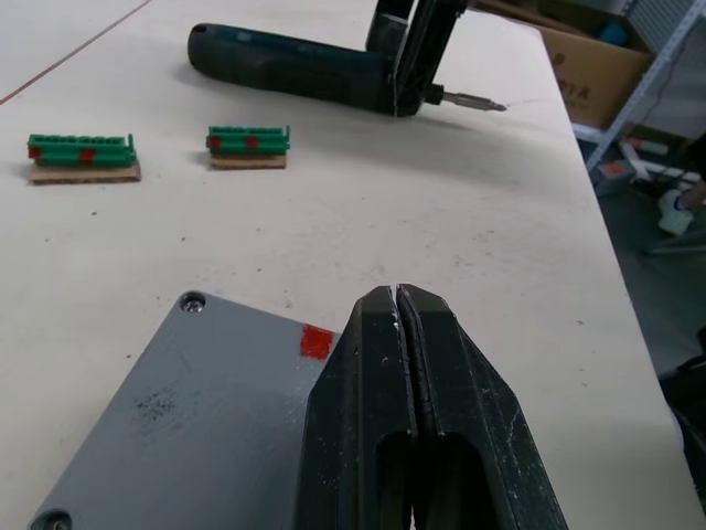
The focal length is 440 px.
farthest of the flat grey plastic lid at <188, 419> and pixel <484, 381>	the flat grey plastic lid at <188, 419>
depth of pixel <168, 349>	0.118 meters
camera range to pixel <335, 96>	0.320 meters
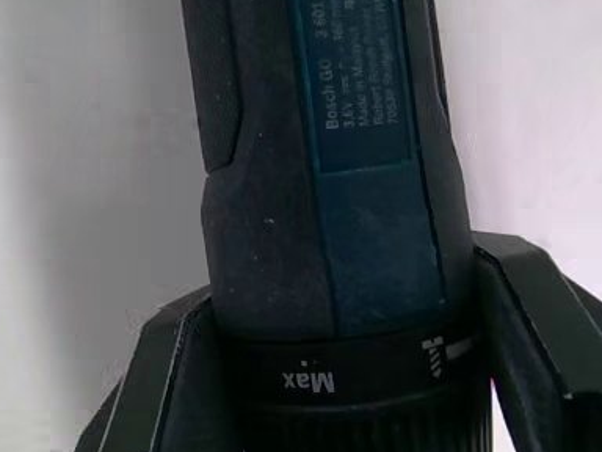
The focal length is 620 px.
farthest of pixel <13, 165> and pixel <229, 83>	pixel <13, 165>
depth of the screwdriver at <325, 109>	0.074 meters
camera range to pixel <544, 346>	0.066 meters
